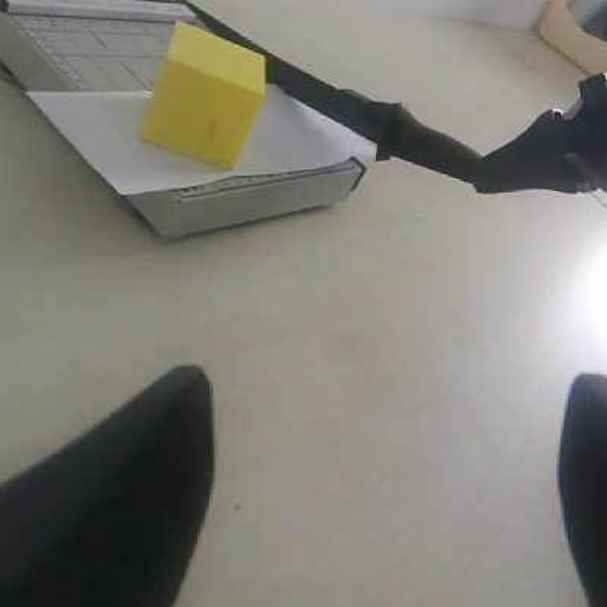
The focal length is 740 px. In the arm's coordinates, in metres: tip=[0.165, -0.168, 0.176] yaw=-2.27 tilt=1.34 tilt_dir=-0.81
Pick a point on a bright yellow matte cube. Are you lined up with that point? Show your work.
Bright yellow matte cube: pixel (208, 96)
Spot straight below the gripper: below the image
Offset right in the image ≈ -0.057 m
Offset up in the image ≈ 0.345 m
Image right, in the arm's axes = (cos(yaw), sin(yaw)) = (cos(-2.27), sin(-2.27)) = (-0.644, -0.765)
Image up, in the arm's axes = (-sin(yaw), cos(yaw)) = (0.765, -0.644)
Move = offset right · image right + offset up · image up = -0.057 · (-0.644, -0.765) + 0.345 · (0.765, -0.644) = (0.301, -0.179) m
Goal = tip + move = (0.165, -0.168) + (0.301, -0.179) = (0.466, -0.347) m
Length of the move = √(0.301² + (-0.179)²) = 0.350 m
Lined up (within 0.02 m)? 0.350 ≥ 0.02, so no
